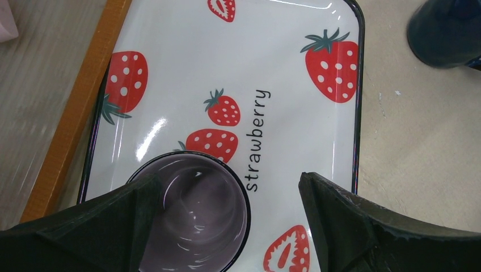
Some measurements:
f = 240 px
Q1. Estimate how far the dark blue mug at 444,22 sits to the left or right of the gripper tips.
A1. right 21.1 cm

Q2. Fingertips to the strawberry tray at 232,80: how far?
A2. approximately 14.4 cm

Q3. Moving forward 10 cm along where it's aimed, does the hand stay short of the dark blue mug at 444,22?
A3. yes

